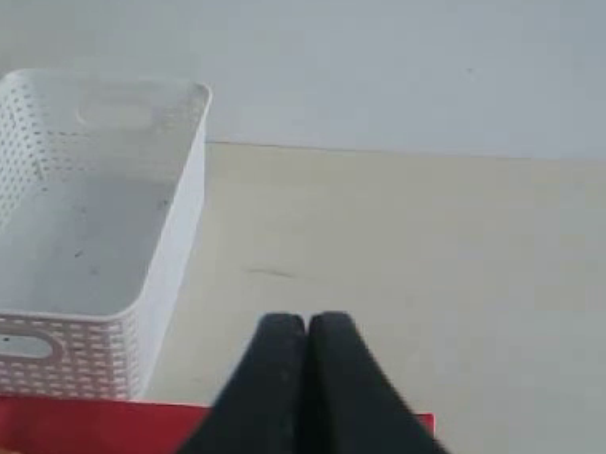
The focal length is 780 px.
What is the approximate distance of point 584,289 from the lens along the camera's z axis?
0.524 metres

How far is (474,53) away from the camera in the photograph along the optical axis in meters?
0.559

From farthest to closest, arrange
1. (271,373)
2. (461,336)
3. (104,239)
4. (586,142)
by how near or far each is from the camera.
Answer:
(586,142)
(104,239)
(461,336)
(271,373)

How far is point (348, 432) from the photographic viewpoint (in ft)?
0.279

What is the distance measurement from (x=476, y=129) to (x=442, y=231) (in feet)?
0.322

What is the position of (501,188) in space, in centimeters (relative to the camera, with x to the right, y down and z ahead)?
(15.1, -2.9, 59.8)

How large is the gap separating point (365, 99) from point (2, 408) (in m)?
0.327

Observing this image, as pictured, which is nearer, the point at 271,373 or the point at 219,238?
the point at 271,373

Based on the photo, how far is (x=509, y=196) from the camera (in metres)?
0.590

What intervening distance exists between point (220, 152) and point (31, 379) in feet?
0.832

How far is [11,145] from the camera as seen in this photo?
1.793 ft

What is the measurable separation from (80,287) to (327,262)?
162mm

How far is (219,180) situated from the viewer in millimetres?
597

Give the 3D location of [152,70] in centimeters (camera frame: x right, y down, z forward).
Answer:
(-11.5, -11.9, 58.9)

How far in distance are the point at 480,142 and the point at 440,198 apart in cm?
6.5

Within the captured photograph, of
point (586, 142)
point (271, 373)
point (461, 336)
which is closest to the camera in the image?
point (271, 373)

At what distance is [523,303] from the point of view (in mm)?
514

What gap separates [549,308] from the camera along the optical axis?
20.11 inches

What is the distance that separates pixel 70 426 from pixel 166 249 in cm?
10.3

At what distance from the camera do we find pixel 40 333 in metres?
0.392

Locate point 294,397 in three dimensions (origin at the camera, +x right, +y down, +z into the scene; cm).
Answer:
(-0.1, 2.0, 9.4)

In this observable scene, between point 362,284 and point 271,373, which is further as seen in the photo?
point 362,284
